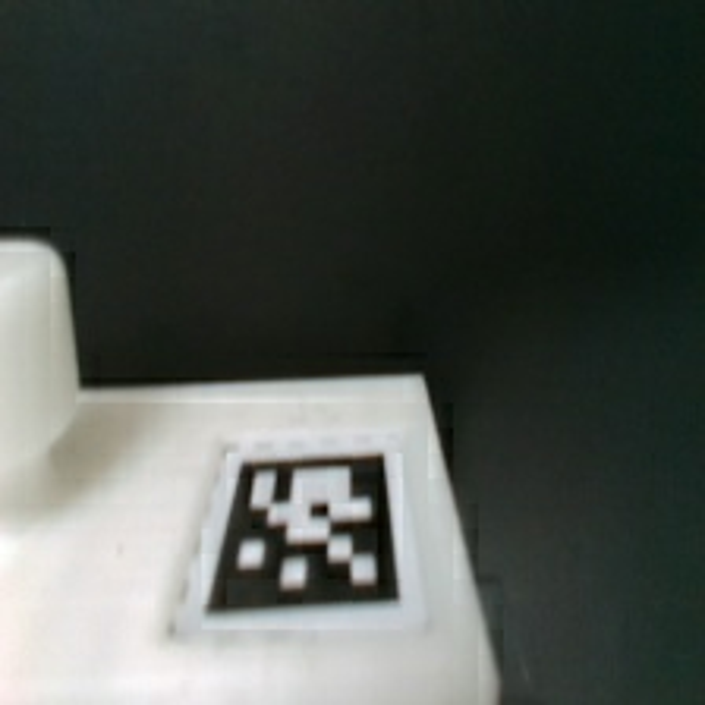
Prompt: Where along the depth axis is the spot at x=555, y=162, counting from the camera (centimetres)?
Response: 9.5 centimetres

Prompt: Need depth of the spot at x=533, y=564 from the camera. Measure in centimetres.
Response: 10.7 centimetres

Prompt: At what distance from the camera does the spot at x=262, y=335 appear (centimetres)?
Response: 9.6 centimetres

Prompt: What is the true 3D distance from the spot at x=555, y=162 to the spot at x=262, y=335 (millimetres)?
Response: 59 millimetres

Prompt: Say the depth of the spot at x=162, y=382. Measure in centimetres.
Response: 9.6 centimetres

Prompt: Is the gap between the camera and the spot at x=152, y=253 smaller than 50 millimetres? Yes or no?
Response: no

